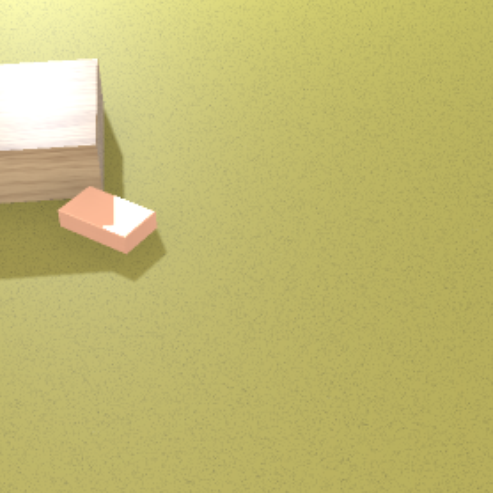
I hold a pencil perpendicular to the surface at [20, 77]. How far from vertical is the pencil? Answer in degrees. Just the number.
0
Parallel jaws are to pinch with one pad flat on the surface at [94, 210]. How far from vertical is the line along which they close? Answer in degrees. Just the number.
0
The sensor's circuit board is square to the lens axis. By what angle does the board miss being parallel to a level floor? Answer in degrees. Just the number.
52
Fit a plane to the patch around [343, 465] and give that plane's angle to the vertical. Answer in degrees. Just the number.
90
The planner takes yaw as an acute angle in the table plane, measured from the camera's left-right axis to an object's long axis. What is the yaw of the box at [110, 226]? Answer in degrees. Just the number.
33
